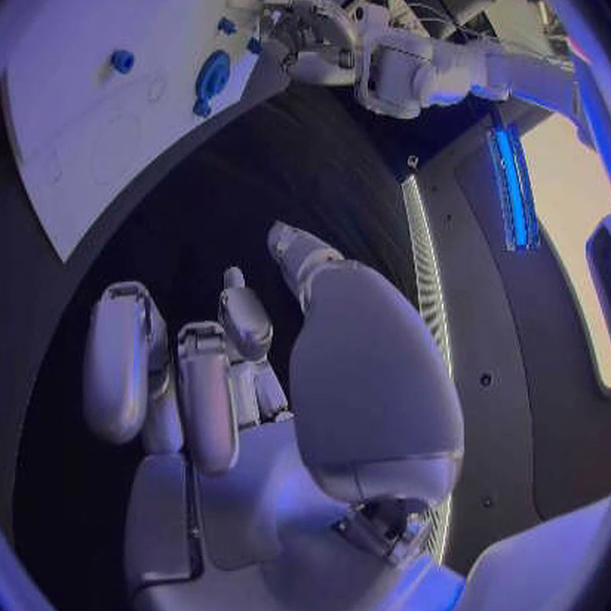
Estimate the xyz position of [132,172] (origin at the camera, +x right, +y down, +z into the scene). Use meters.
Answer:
(-0.205, -0.128, 0.164)

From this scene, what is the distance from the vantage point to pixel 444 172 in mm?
1973

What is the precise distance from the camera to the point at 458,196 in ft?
5.484

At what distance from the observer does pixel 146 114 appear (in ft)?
0.422

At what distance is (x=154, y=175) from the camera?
0.772ft

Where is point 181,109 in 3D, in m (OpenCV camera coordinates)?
(-0.157, -0.205, 0.180)

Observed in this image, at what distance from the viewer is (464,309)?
1.306 meters

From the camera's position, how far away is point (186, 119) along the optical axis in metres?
0.205

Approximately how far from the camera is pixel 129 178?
0.164 meters

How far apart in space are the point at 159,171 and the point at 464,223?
2.239m

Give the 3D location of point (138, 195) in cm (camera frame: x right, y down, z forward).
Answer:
(-24.5, -13.2, 21.6)

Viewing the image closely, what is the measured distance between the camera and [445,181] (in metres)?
1.917

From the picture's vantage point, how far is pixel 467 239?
1.458 m
